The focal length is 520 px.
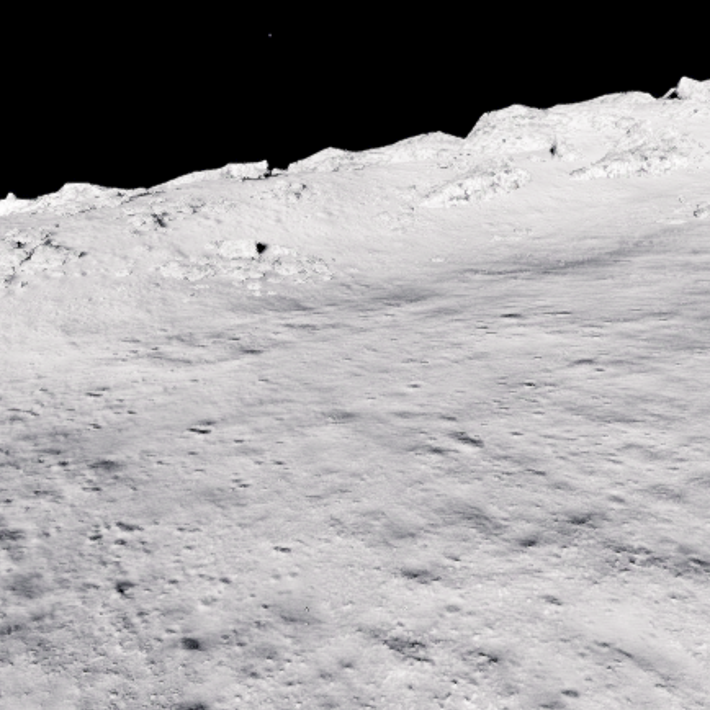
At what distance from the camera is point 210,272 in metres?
33.4

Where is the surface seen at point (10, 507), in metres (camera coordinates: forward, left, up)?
(14.25, 8.33, -3.62)

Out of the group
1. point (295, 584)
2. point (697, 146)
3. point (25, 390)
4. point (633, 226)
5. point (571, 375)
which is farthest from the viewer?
point (697, 146)

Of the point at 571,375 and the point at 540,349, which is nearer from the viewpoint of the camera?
the point at 571,375

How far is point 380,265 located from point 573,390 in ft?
70.5

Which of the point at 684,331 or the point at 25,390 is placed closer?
the point at 684,331

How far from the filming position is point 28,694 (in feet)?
30.3

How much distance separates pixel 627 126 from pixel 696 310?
157 feet

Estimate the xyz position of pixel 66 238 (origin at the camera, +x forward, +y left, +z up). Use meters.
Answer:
(38.69, 20.25, 8.54)

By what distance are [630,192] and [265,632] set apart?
156ft

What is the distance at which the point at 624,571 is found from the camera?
31.9 ft

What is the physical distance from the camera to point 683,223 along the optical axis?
36239mm

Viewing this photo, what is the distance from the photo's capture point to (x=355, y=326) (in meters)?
24.5

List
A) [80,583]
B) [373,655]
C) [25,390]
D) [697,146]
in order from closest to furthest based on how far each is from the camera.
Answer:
1. [373,655]
2. [80,583]
3. [25,390]
4. [697,146]

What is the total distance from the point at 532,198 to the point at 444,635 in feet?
143

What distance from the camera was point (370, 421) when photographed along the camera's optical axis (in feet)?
52.0

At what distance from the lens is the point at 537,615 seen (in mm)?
9209

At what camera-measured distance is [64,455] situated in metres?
16.4

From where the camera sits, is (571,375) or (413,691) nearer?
(413,691)

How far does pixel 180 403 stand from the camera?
18896mm

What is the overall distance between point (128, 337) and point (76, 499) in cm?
1413

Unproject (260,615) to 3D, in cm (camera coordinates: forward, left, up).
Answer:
(1003, 160, -454)

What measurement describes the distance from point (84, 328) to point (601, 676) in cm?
2746
